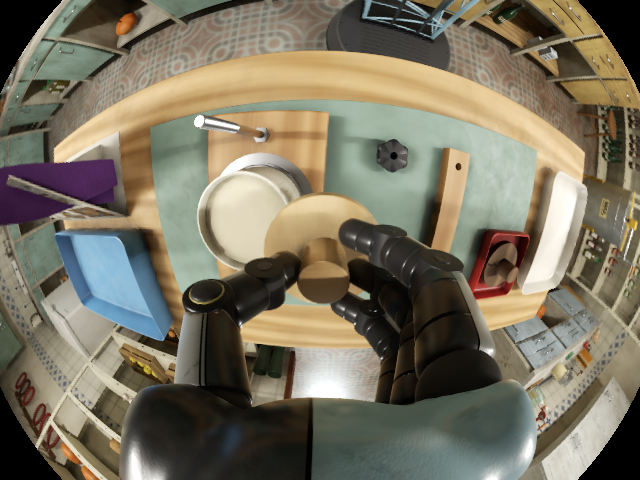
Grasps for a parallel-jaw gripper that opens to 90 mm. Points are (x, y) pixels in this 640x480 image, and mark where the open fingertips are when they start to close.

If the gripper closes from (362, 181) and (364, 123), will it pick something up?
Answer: No

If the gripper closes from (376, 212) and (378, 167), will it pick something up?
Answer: No

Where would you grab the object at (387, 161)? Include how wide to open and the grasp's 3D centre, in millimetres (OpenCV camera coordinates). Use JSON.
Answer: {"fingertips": [[388, 178], [389, 132]], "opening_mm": 68, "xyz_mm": [98, -120, 274]}

